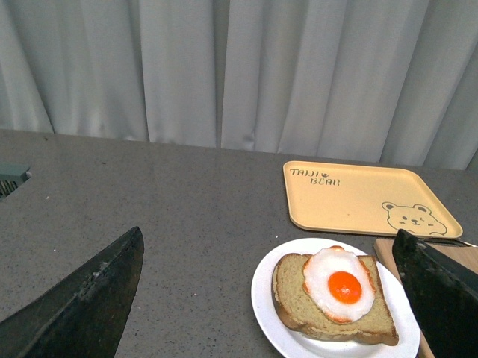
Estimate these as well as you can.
what in-plane offset gets the end effector aligned with the plate located at [289, 342] in the wrist cam view
I need it in mm.
45 millimeters right; 245 millimeters down
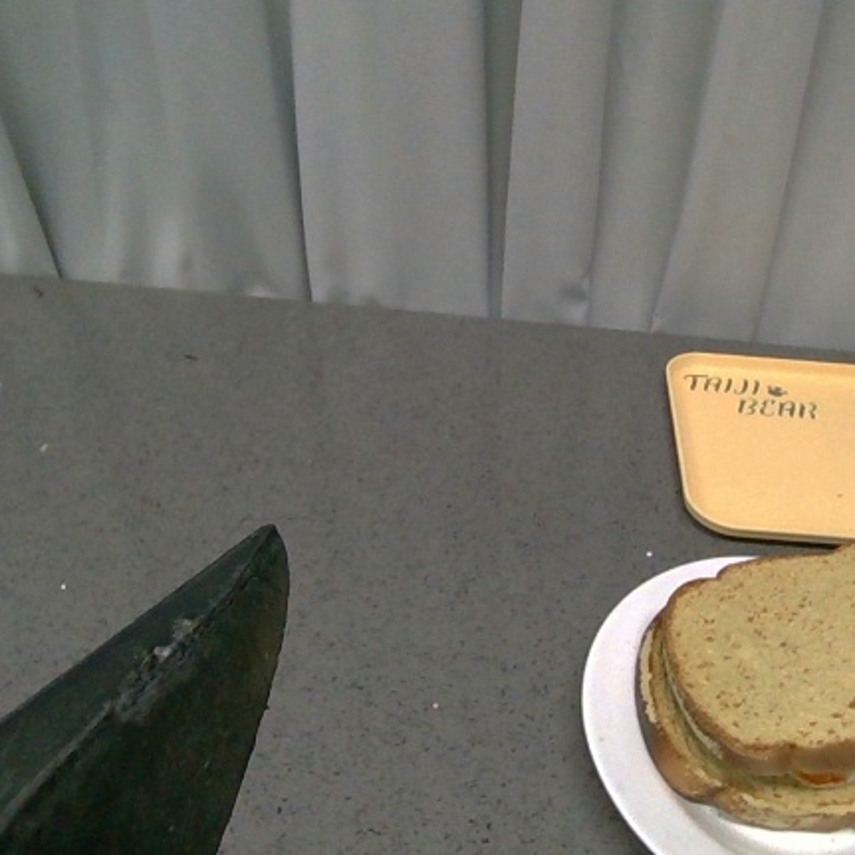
what in-plane offset gets the end effector aligned with the plate located at [689, 836] in the wrist cam view
I need it in mm.
51 millimeters right; 248 millimeters down
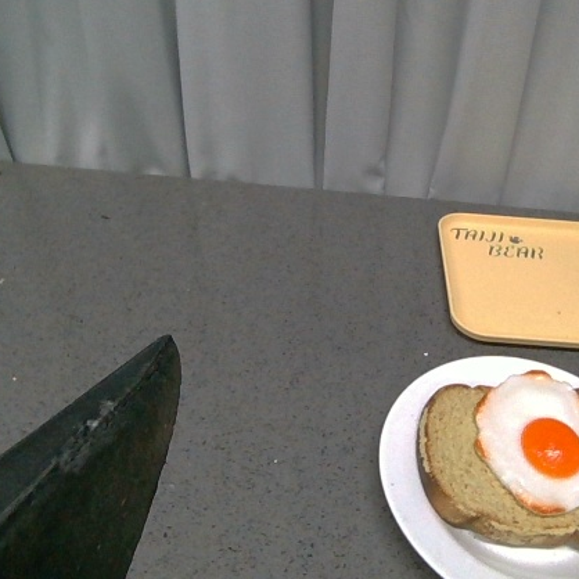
what in-plane offset gets the end effector aligned with the plate located at [457, 554] in the wrist cam view
I need it in mm.
49 millimeters right; 247 millimeters down
